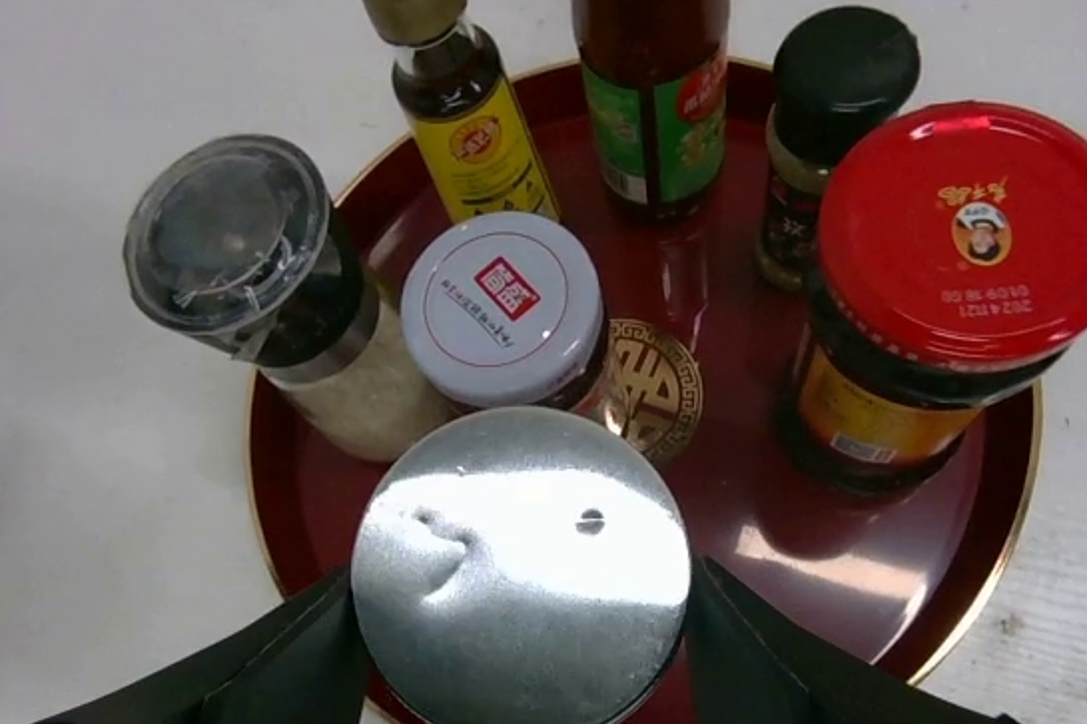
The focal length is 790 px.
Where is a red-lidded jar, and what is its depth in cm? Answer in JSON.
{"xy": [978, 230], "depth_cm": 17.2}
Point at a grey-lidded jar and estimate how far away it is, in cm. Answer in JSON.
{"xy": [242, 262], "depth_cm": 20.6}
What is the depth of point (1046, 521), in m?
0.283
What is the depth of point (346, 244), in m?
0.227
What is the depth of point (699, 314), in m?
0.325
